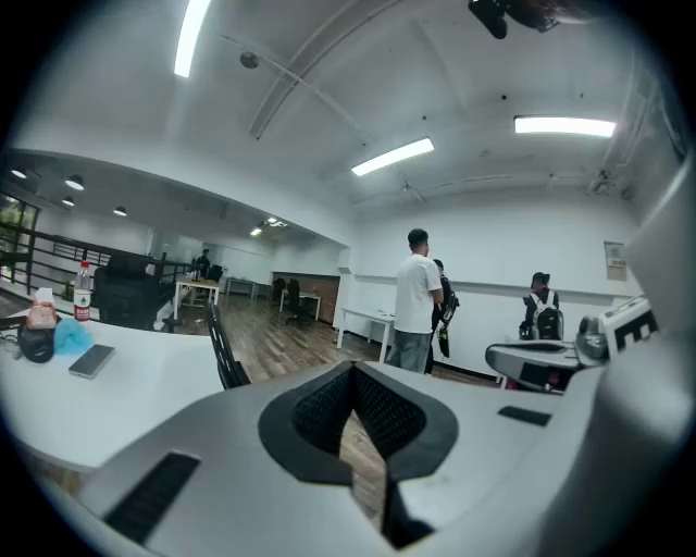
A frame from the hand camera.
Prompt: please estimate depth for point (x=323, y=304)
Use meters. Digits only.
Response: 5.069

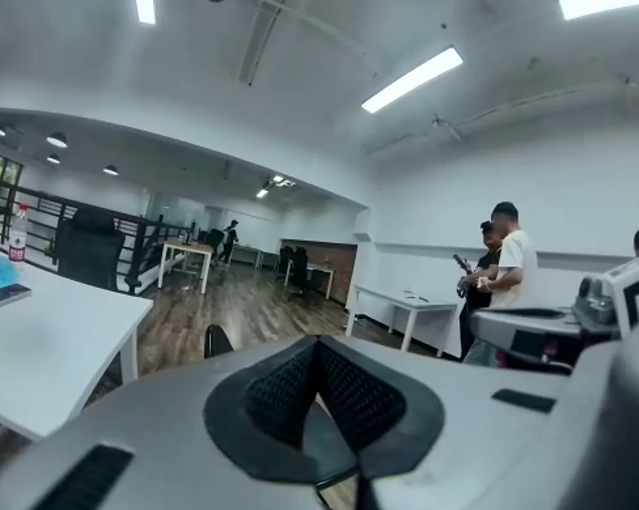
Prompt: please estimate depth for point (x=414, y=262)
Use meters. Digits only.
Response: 3.137

